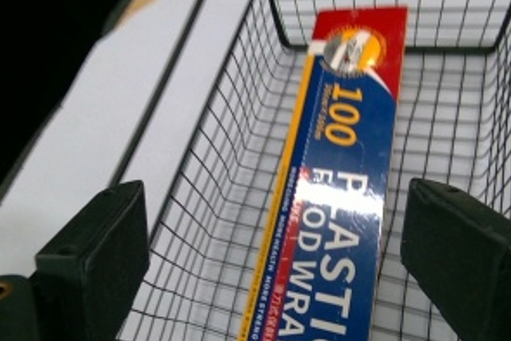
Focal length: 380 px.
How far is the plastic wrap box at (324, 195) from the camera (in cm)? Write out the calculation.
Actual span ≈ 4.8 cm
Edges: (276, 190), (383, 203)
Span in pixels = √((383 - 276)² + (203 - 190)²) = 108 px
Depth = focal length · actual span / span in pixels = 380 · 4.8 / 108 = 16.9 cm
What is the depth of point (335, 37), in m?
0.213
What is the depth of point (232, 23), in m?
0.335
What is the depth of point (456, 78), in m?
0.244
